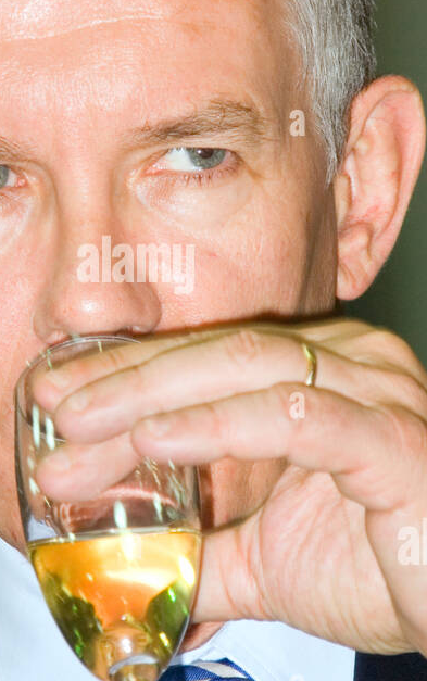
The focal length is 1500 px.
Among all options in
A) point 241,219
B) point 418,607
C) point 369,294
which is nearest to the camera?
point 418,607

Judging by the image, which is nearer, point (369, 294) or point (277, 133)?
point (277, 133)

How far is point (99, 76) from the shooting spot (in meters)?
1.33

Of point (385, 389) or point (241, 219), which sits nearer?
point (385, 389)

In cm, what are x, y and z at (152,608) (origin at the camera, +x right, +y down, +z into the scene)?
(-4, 18, 100)

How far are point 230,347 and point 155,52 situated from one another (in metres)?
0.42

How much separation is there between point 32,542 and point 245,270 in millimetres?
474

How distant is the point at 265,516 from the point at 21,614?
1.13ft

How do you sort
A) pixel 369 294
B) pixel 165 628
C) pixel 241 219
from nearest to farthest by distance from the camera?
pixel 165 628 → pixel 241 219 → pixel 369 294

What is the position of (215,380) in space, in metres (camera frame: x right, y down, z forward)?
(0.00, 0.03, 1.02)

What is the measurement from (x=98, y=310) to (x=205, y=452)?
27 centimetres

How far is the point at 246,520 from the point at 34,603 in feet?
0.96

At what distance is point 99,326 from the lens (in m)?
1.24

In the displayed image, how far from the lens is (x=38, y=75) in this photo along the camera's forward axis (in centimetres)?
132

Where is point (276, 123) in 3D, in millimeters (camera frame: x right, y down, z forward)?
(61, -211, 1458)

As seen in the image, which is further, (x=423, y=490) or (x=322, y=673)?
(x=322, y=673)

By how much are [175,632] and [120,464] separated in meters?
0.12

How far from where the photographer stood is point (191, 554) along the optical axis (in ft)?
3.38

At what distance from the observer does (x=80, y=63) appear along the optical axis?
1325 millimetres

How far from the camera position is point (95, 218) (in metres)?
1.29

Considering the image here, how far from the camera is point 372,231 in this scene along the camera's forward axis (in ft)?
5.49

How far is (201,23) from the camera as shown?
1.39m

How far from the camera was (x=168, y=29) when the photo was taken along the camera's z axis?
137 cm
